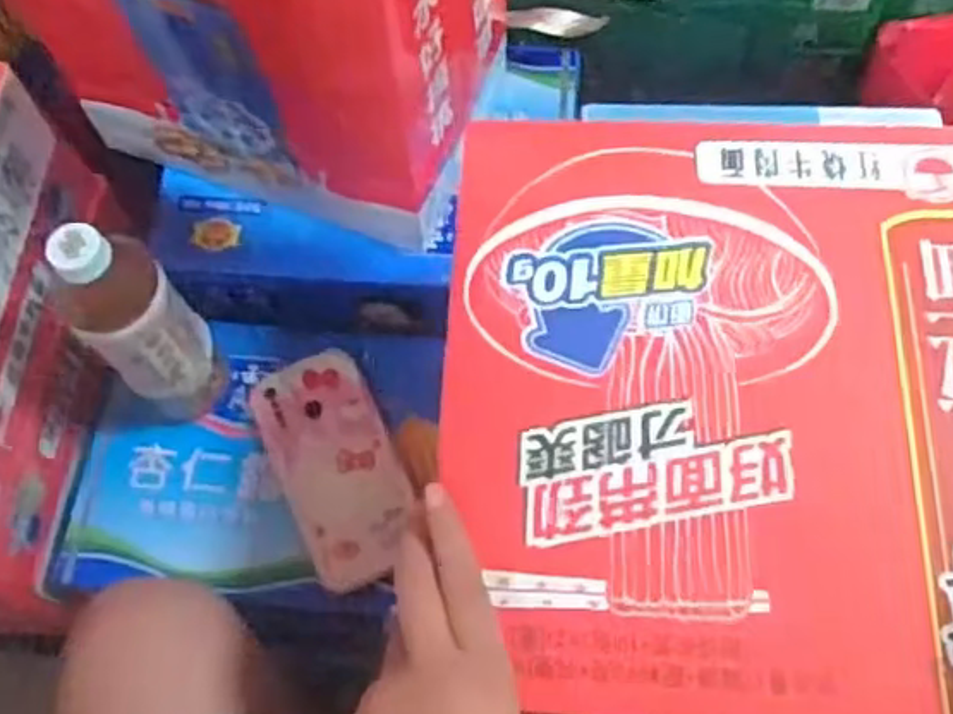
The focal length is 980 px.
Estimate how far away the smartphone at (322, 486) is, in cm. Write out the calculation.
Opposite edges: (292, 363), (386, 578)
Real size across the view ≈ 16.6 cm
Size in the image = √((386 − 292)² + (578 − 363)²) = 235 px
Depth = focal length × real size / size in the image = 980 × 16.6 / 235 = 69.2 cm
